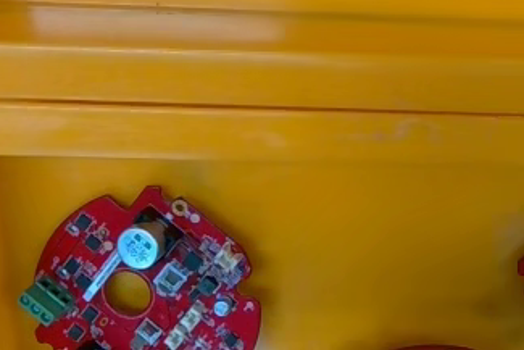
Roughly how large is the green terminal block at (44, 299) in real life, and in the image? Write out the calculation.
Physical size ≈ 1.6 cm
Endpoints: (31, 286), (61, 315)
Size in pixels = √((61 - 31)² + (315 - 286)²) = 42 px
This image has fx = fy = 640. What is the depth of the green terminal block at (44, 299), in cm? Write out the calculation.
Distance = focal length · physical size / size in pixels = 640 · 1.6 / 42 = 24.4 cm
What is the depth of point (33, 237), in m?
0.250
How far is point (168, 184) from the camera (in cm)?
24.3
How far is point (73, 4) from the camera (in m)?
0.223
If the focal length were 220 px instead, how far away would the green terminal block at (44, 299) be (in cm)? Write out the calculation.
Distance = focal length · physical size / size in pixels = 220 · 1.6 / 42 = 8.4 cm
